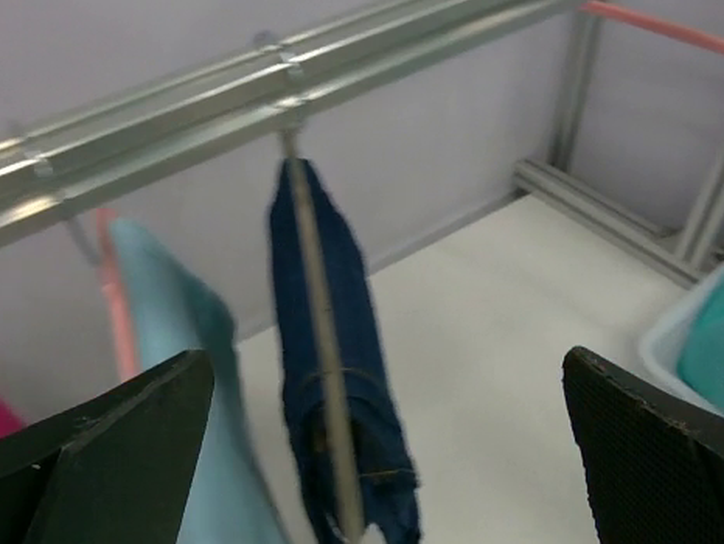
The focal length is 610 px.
(1) whether the spot at pixel <437, 187> is farther from the viewer than the sky-blue garment at <174, 317>
True or false?
Solution: true
(2) The spot at pixel <83, 358> — depth? Measure in centimetres. Roughly is fine. Tell me briefly.
Solution: 69 centimetres.
(3) Which has the larger depth value, the spot at pixel <317, 272> or the spot at pixel <229, 381>? Tell me briefly.
Solution: The spot at pixel <229, 381> sits farther back.
(4) Between the spot at pixel <358, 84> and the spot at pixel <222, 167>, how much farther out is the latter? Measure in centimetres. Roughly is fine. Tell me briefly.
Solution: It's 38 centimetres deeper.
(5) Checking: how far is the spot at pixel <671, 465> from my camera right now? Measure in centimetres. Roughly is fine. Tell me briefly.
Solution: Maybe 9 centimetres.
(6) Please estimate how far the spot at pixel <229, 381> lies from the sky-blue garment at <174, 317>. Measure in centimetres. Roughly is fine. Tell me briefly.
Solution: approx 5 centimetres
(7) What distance separates the spot at pixel <83, 358> from the spot at pixel <358, 84>? Measure in centimetres. Roughly is fine. Tell me briefly.
Solution: 54 centimetres or so.
